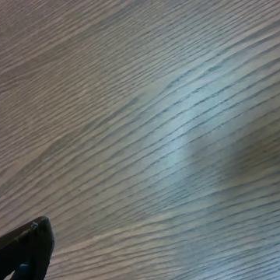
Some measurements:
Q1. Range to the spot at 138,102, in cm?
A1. 26.6 centimetres.

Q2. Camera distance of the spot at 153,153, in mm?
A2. 266 millimetres.

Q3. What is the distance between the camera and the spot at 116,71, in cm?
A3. 27.1 centimetres.

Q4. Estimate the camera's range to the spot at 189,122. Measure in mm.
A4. 250 millimetres.

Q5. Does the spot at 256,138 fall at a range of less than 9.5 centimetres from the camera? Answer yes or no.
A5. No.

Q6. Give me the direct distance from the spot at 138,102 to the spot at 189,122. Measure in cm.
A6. 5.7 centimetres.

